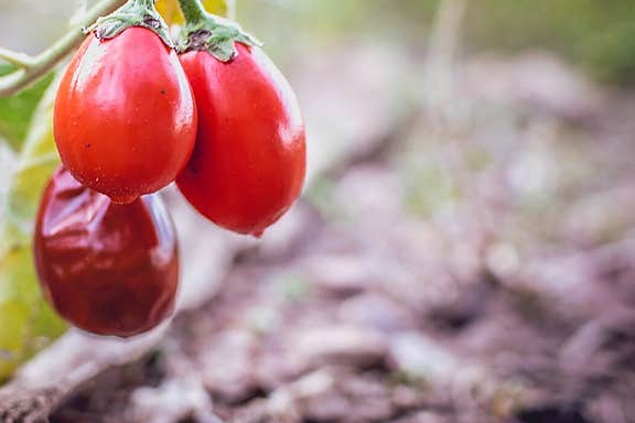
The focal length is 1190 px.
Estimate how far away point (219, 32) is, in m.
0.362
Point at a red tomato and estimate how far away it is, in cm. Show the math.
Pixel: (243, 140)
Edges: (236, 45), (249, 232)
Size in the image = sqrt((249 - 236)^2 + (232 - 45)^2) = 187 px
Physical size ≈ 5.6 cm
Distance = focal length * physical size / size in the image = 1190 * 5.6 / 187 = 35.6 cm
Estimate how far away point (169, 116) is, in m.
0.337
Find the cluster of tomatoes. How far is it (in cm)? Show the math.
Pixel: (149, 151)
Edges: (56, 310), (248, 45)
Size in the image = sqrt((248 - 56)^2 + (310 - 45)^2) = 327 px
Physical size ≈ 9.8 cm
Distance = focal length * physical size / size in the image = 1190 * 9.8 / 327 = 35.7 cm
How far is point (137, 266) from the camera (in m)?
0.421
